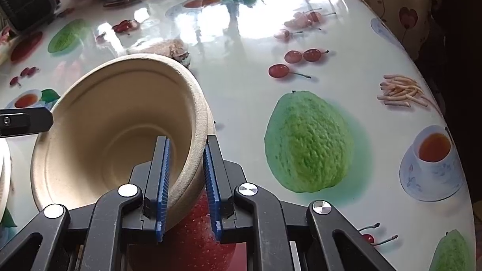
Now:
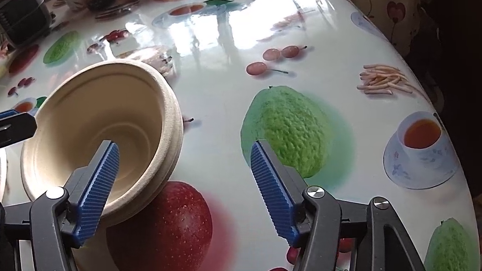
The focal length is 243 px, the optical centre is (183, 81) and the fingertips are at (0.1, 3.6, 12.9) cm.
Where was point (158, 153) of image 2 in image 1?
[192, 156]
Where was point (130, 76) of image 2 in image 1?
[156, 74]
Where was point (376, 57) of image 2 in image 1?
[395, 67]
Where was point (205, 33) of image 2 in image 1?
[223, 29]
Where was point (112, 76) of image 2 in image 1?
[137, 72]
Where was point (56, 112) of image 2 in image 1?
[75, 108]
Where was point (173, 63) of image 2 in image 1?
[190, 59]
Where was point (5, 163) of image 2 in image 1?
[9, 160]
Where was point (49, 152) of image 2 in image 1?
[63, 153]
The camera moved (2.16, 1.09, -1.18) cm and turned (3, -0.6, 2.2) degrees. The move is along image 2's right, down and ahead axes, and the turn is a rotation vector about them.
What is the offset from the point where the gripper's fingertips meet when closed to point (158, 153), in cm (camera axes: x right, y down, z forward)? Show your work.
Match in image 1: (192, 156)
Lens distortion: small
Without the rotation = (192, 156) rotated by (-3, 0.6, -2.2) degrees = (198, 170)
Parallax in x = 198 - 158 = 40 px
Pixels from centre = 198 - 183 = 15 px
Depth = (focal length * move right - pixels from centre * move ahead) / parallax = (243 * 2.16 - 15 * (-1.18)) / 40 = (524.88 - (-17.7)) / 40 = 542.58 / 40 = 13.6 cm
Right of the camera: about -1.4 cm
Down from the camera: about 4.2 cm
From the fingertips = (right, down, depth) - fingertips = (-1.4, 4.2, 13.6) - (0.1, 3.6, 12.9) = (-1.5, 0.6, 0.7) cm
Between the fingers? maybe
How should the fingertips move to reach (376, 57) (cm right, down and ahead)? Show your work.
Match in image 1: (395, 67)
Lens distortion: too large to triangulate
Depth: about 18.4 cm
Right of the camera: about 19.2 cm
Down from the camera: about -2.3 cm
From the fingertips = (right, down, depth) - fingertips = (19.2, -2.3, 18.4) - (0.1, 3.6, 12.9) = (19.1, -5.9, 5.5) cm
Between the fingers? no
